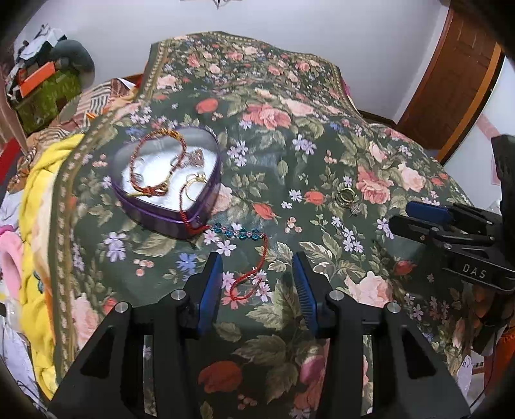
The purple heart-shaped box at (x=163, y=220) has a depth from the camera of 12.4 cm.
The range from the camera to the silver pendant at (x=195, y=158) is 15.4 cm.
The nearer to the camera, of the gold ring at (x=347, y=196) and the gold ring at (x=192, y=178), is the gold ring at (x=192, y=178).
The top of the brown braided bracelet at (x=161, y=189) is 3.9 cm above the work surface.
